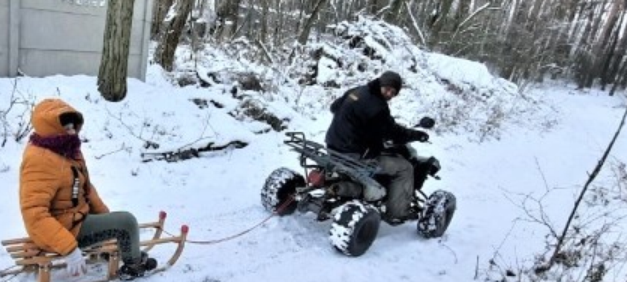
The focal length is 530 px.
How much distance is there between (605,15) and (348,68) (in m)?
30.8

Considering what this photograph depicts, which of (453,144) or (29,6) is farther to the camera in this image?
(453,144)

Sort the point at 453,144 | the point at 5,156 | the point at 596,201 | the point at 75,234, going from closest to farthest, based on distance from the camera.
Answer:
the point at 75,234 → the point at 5,156 → the point at 596,201 → the point at 453,144

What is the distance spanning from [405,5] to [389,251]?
14.0 meters

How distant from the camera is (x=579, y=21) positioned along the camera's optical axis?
38.2 m

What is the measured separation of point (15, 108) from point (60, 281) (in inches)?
167

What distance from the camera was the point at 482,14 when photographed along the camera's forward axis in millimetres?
22198

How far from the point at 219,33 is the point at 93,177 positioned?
29.3 feet

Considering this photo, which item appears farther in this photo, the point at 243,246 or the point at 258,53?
the point at 258,53

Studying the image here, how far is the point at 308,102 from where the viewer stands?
1148cm

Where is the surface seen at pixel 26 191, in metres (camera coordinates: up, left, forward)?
(-0.30, 1.76, 2.94)

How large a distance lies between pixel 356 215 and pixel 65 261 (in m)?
2.55

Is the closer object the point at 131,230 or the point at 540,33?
the point at 131,230

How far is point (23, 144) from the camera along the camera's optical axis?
5.82 meters

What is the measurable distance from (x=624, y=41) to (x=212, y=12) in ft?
94.9

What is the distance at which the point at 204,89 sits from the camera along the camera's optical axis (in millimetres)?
10095

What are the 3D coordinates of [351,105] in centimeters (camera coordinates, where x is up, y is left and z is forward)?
(33, -31, 534)

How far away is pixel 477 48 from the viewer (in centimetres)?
2219

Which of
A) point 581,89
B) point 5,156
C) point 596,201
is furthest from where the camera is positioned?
point 581,89

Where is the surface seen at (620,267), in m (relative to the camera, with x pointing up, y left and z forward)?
(-1.22, -2.77, 5.72)

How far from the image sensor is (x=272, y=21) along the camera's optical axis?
1515 centimetres

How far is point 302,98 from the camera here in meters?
11.7

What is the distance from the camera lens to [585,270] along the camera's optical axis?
17.8 feet
